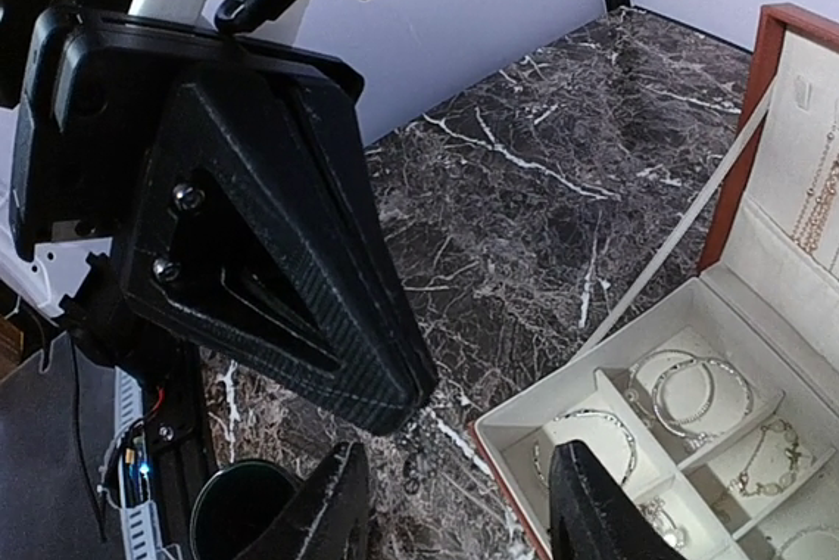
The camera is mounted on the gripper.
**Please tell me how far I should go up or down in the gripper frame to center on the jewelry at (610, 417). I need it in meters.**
The gripper should go 0.163 m down.

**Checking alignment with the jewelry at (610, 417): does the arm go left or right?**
My answer: right.

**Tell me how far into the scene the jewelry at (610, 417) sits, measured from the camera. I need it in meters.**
Somewhere near 0.298 m.

